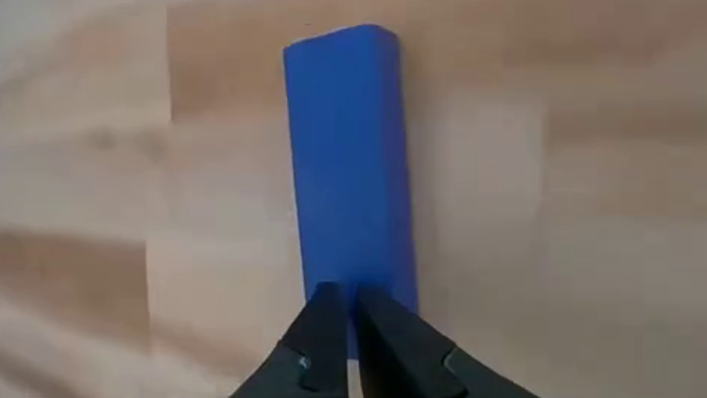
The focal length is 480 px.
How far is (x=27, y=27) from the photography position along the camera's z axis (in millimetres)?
208

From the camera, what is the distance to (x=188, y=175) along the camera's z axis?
0.160m

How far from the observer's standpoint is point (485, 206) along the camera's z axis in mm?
110

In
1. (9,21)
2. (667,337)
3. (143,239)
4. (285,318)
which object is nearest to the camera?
(667,337)

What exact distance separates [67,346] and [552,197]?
0.216 m

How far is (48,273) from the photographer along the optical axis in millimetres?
216

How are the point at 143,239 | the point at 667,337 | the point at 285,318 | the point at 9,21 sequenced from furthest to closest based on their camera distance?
the point at 9,21
the point at 143,239
the point at 285,318
the point at 667,337

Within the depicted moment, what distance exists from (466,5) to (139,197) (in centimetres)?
13.0

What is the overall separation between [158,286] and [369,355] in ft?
0.372

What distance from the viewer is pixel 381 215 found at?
10.9cm

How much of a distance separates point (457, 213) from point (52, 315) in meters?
0.203

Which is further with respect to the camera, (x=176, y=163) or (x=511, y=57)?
(x=176, y=163)

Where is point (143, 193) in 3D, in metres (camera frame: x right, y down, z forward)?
(-0.078, -0.002, 0.173)

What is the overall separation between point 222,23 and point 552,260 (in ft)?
0.374

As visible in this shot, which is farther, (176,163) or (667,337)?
(176,163)

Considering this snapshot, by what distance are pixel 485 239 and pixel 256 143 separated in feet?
0.236

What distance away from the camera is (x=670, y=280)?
93 millimetres

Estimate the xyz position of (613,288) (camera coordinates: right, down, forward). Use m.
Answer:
(0.051, 0.018, 0.098)

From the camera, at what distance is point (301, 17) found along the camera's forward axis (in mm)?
132

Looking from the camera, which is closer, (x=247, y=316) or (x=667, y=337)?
(x=667, y=337)

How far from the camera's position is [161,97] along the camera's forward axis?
0.538 ft

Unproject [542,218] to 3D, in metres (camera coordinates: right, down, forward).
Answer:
(0.039, 0.004, 0.104)

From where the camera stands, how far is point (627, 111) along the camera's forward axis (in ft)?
0.312
